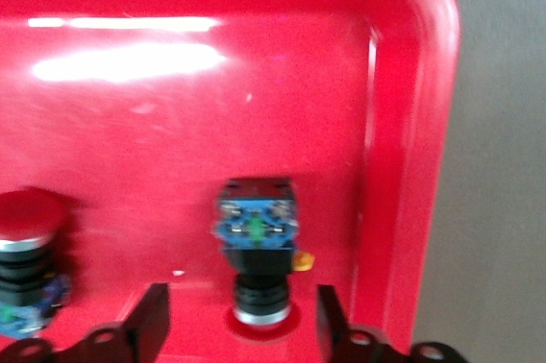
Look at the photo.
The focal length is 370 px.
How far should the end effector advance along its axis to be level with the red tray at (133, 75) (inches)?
Still 0.6 in.
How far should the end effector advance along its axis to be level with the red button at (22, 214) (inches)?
Still 0.8 in.
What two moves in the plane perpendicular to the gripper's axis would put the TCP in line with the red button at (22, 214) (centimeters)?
It's 10.9 cm left and 4.1 cm up in the gripper's frame.
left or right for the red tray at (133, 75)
The answer is left.
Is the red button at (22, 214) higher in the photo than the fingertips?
Yes.
